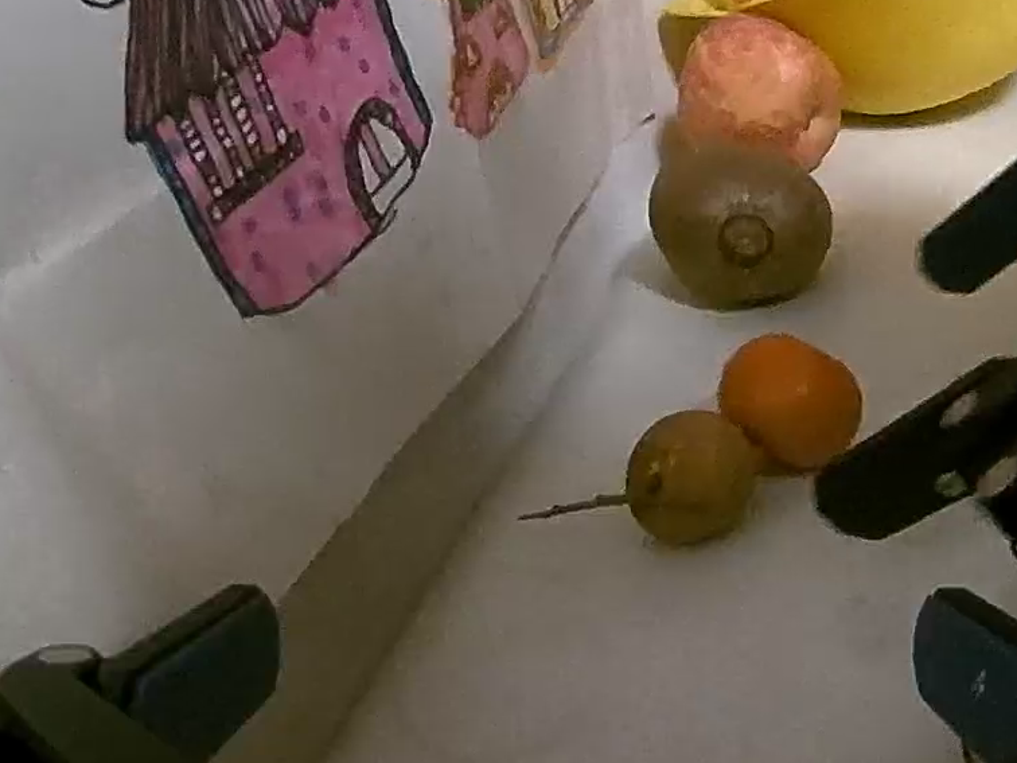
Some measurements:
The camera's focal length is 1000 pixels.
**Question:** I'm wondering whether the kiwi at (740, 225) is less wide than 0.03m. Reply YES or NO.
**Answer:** NO.

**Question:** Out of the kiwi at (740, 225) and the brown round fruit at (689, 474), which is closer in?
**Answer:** brown round fruit

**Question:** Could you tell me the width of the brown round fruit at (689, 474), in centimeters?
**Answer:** 2.8

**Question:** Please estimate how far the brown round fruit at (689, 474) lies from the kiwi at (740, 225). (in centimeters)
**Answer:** 9.9

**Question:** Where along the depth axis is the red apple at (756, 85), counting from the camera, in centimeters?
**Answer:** 35.1

